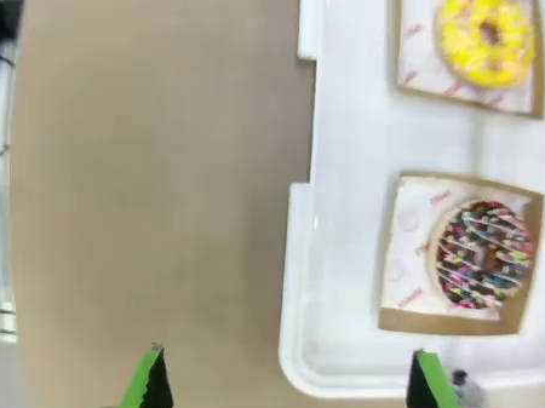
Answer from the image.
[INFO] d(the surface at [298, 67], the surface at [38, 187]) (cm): 24.7
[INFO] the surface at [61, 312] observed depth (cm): 36.1
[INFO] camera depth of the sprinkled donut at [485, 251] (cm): 32.7
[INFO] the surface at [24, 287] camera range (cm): 35.8
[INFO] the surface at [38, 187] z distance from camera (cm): 35.1
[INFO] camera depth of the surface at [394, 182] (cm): 35.9
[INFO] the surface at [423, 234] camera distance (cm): 36.2
